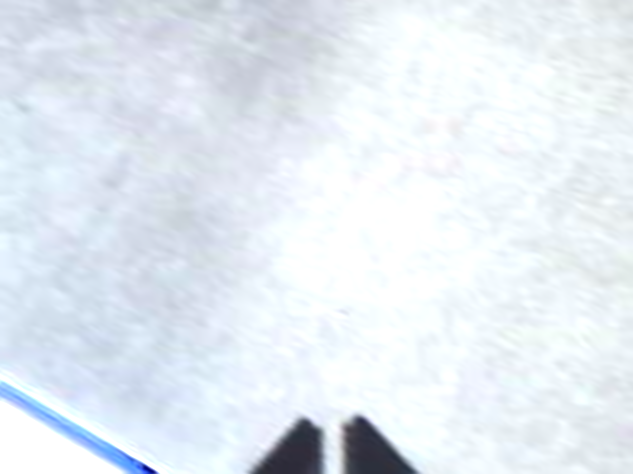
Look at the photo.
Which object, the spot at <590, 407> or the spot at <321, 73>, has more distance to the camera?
The spot at <321, 73>.

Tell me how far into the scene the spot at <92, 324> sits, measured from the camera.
0.380 meters.

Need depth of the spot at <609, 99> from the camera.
0.336 meters.

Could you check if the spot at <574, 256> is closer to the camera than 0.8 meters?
Yes.

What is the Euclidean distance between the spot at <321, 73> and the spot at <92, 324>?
0.118 meters.

